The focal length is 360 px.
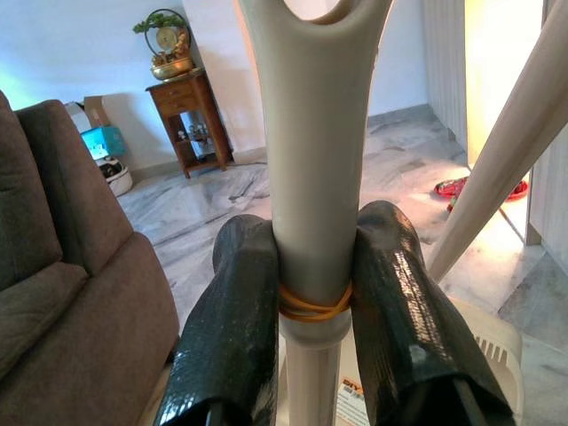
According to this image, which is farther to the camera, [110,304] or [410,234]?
[110,304]

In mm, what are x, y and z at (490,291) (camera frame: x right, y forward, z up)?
(586, 1028, -228)

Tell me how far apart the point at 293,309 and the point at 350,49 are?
60mm

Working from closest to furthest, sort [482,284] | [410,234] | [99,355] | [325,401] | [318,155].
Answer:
1. [318,155]
2. [410,234]
3. [325,401]
4. [99,355]
5. [482,284]

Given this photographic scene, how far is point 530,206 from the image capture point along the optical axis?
1.092 meters

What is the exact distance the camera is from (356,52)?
0.063 metres

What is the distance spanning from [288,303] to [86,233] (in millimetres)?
834

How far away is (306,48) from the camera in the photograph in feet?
0.199

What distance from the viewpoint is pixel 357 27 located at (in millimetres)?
61

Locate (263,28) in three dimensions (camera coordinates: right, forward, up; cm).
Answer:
(-0.4, 6.3, 3.2)

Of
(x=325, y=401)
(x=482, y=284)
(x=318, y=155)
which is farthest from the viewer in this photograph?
(x=482, y=284)

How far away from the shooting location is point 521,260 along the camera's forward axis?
43.13 inches

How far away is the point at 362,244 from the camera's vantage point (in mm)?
83

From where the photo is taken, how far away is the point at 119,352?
0.796m

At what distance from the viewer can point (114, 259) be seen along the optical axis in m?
0.844

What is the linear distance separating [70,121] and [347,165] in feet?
2.996

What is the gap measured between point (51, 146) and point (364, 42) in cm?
88.0

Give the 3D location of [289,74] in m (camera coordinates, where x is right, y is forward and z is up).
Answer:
(0.001, 0.064, 0.024)

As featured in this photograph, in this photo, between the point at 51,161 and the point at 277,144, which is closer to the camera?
the point at 277,144

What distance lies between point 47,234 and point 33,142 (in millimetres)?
196

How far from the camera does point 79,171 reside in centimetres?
80.1

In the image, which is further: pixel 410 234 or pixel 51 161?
pixel 51 161

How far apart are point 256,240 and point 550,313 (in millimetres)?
1099
